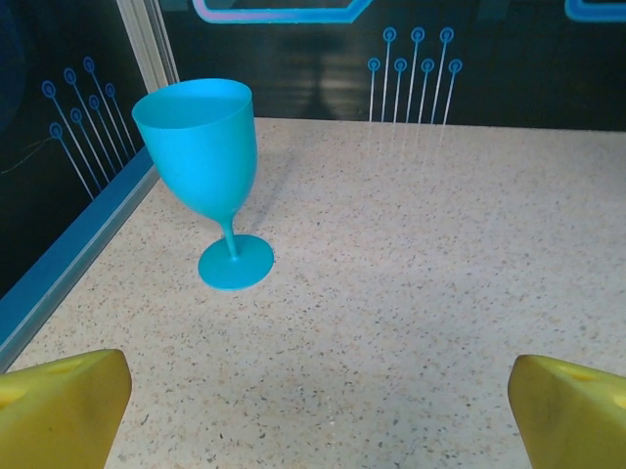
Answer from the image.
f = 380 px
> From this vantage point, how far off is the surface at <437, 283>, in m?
Approximately 0.349 meters
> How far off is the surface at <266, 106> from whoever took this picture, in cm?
Approximately 60.6 centimeters
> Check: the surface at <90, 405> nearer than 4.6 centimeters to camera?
No
